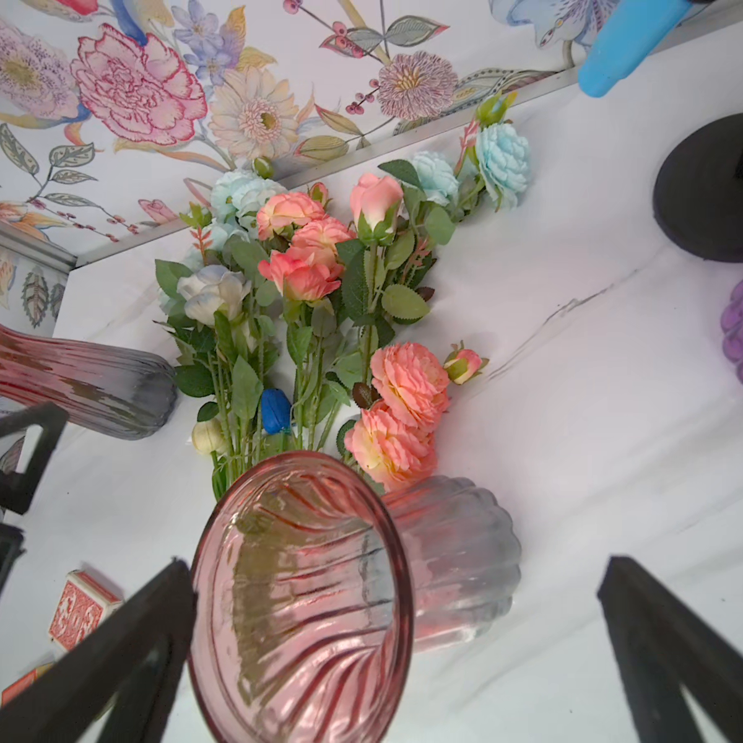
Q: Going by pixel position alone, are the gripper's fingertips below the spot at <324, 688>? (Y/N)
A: N.
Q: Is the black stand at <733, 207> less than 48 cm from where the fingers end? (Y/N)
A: Y.
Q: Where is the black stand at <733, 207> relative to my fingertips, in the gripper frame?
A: 24.2 cm to the right; 4.3 cm up; 25.3 cm forward.
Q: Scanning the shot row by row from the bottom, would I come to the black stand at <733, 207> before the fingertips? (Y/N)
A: N.
